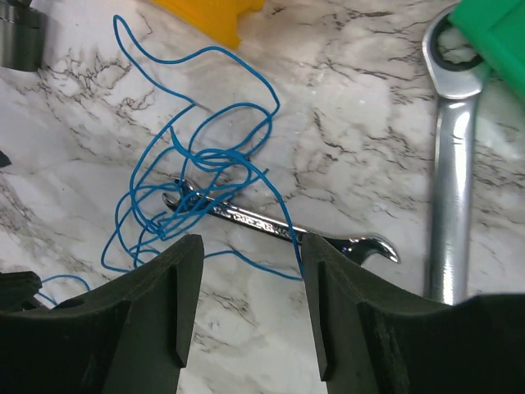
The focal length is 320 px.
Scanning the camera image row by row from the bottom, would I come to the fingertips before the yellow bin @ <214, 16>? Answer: Yes
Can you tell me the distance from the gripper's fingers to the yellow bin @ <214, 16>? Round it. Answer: 4 in
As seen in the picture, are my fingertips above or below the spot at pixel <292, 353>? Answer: Above
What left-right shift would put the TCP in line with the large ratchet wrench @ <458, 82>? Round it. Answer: Right by 4 in
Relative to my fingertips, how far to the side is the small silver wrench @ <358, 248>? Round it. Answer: Right by 2 in
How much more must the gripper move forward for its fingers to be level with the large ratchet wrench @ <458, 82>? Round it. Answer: 2 in
